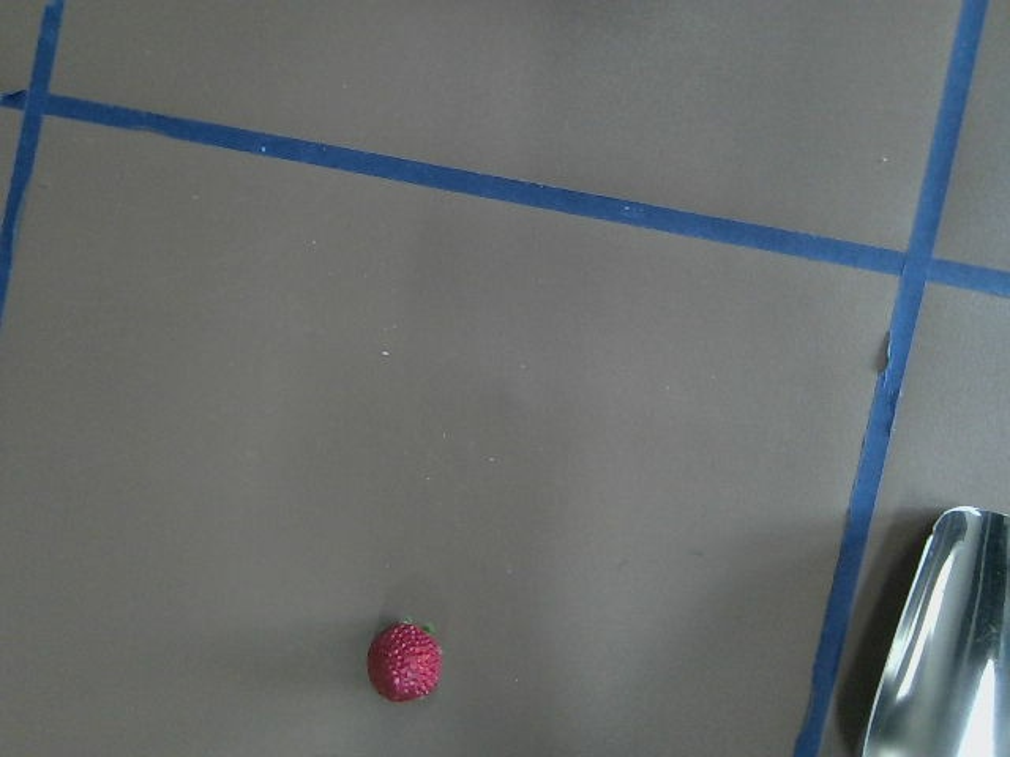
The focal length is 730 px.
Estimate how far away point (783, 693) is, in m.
0.310
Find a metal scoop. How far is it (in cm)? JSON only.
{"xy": [941, 705], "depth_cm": 28.6}
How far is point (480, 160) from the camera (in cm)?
31.9
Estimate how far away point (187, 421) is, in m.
0.332
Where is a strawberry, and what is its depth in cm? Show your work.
Pixel: (404, 655)
Edges: (368, 661), (441, 661)
Size in pixels = 441 − 368 = 73 px
Actual size ≈ 3.0 cm
Distance from the camera = focal length × actual size ÷ size in pixels = 730 × 3.0 ÷ 73 = 30.0 cm
